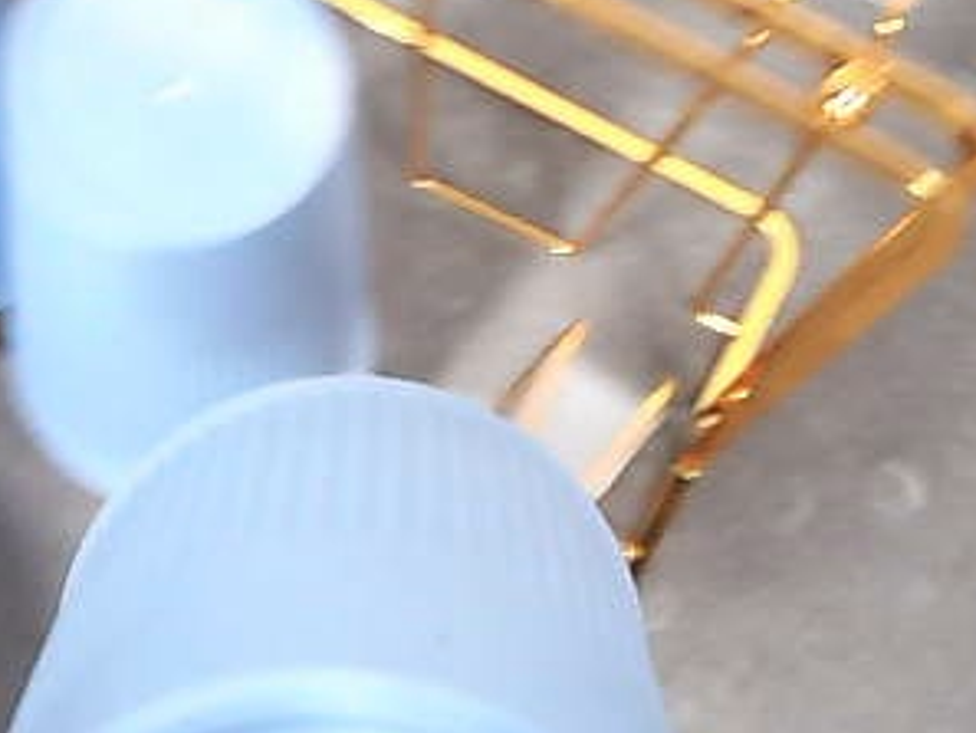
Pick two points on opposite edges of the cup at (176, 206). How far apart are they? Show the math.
Real size ≈ 6.2 cm
Opposite edges: (2, 220), (360, 193)
Size in the image = sqrt((360 - 2)^2 + (220 - 193)^2) = 359 px
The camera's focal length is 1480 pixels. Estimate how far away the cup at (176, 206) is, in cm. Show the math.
Distance = focal length * real size / size in the image = 1480 * 6.2 / 359 = 25.6 cm
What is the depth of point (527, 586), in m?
0.11
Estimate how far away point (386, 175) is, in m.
0.38
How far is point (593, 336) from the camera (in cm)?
37.9
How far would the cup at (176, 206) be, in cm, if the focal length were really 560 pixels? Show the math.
Distance = focal length * real size / size in the image = 560 * 6.2 / 359 = 9.7 cm
